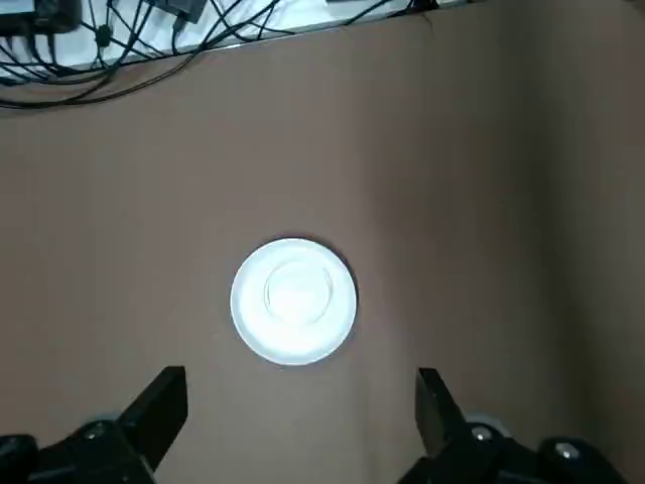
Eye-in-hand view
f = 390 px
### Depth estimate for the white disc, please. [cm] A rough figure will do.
Approximately 59 cm.

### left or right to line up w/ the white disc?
Left.

